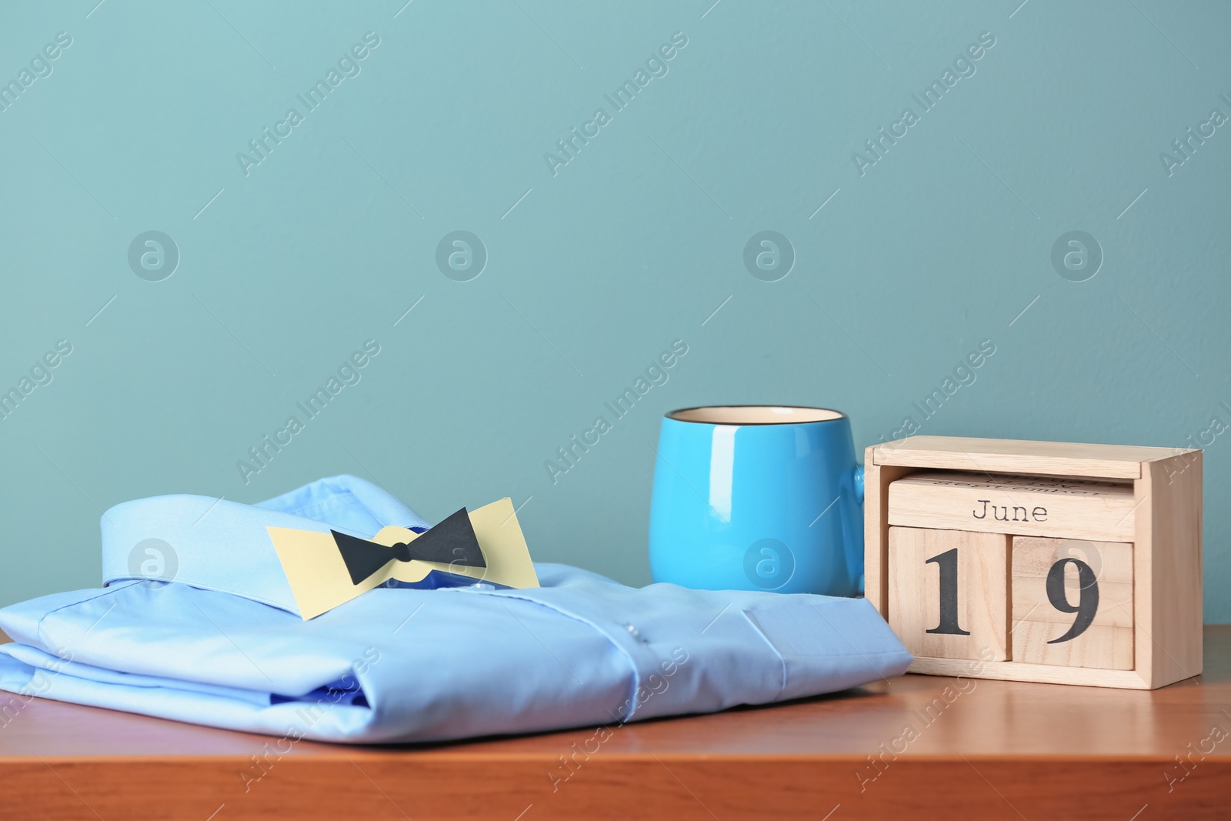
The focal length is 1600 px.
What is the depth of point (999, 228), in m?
0.78
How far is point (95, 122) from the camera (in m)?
0.81
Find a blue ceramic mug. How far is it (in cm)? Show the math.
Position in the image: (758, 501)
Opposite edges: (655, 482), (862, 518)
Span in the image = √((862 - 655)² + (518 - 482)²) = 210 px
Physical span ≈ 9.0 cm
Depth = focal length × physical span / span in the image = 1600 × 9.0 / 210 = 68.6 cm
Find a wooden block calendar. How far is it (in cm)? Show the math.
Position in the image: (1037, 559)
Opposite edges: (865, 529), (1199, 586)
Span in the image = √((1199 - 865)² + (586 - 529)²) = 339 px
Physical span ≈ 13.7 cm
Depth = focal length × physical span / span in the image = 1600 × 13.7 / 339 = 64.7 cm
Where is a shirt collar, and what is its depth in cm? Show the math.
Position in the image: (237, 535)
Opposite edges: (104, 556), (414, 512)
Span in the image = √((414 - 104)² + (556 - 512)²) = 313 px
Physical span ≈ 13.1 cm
Depth = focal length × physical span / span in the image = 1600 × 13.1 / 313 = 67.0 cm
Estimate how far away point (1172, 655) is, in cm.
64.0
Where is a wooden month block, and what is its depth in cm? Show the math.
Position in the image: (1015, 504)
Opposite edges: (889, 496), (1132, 511)
Span in the image = √((1132 - 889)² + (511 - 496)²) = 243 px
Physical span ≈ 9.9 cm
Depth = focal length × physical span / span in the image = 1600 × 9.9 / 243 = 65.2 cm
